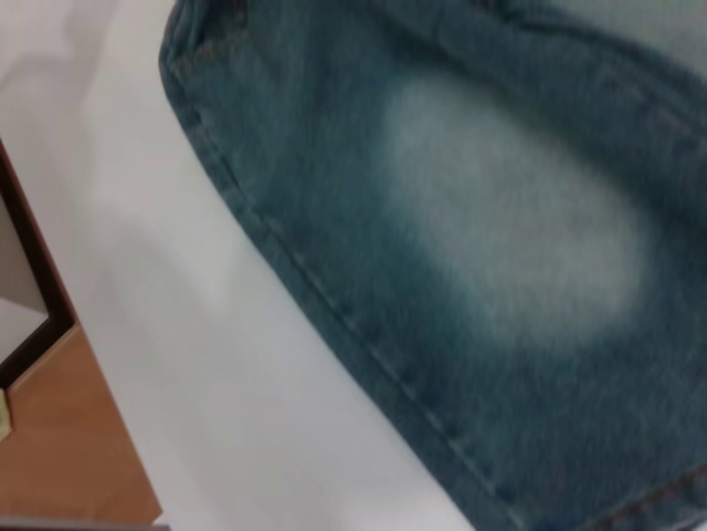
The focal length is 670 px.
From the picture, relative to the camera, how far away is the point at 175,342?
1.315 feet

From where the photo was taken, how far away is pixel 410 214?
0.359 metres

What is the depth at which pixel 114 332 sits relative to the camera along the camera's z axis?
1.399 ft

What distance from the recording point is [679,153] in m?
0.307

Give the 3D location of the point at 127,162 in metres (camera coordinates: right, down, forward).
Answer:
(-0.167, -0.075, 0.481)

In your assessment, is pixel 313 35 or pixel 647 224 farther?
pixel 313 35

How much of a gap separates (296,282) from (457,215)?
9.8cm

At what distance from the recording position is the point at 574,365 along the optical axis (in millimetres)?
294

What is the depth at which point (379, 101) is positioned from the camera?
39.7 centimetres

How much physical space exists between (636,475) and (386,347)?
126mm

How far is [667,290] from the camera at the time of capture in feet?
0.947

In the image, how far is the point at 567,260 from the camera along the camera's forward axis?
31.2 centimetres

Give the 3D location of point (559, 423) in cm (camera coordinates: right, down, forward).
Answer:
(8.5, 6.6, 28.8)

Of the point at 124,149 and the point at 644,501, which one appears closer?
the point at 644,501

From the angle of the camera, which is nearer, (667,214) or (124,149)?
(667,214)

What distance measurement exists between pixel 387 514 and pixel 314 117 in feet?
0.771

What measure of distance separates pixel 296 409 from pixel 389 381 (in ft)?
0.177

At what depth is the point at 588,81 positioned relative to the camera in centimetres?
33.9

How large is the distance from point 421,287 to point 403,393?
2.14 inches

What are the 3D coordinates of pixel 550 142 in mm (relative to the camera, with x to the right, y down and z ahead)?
(95, -63, 338)

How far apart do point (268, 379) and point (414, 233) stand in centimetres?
11.1
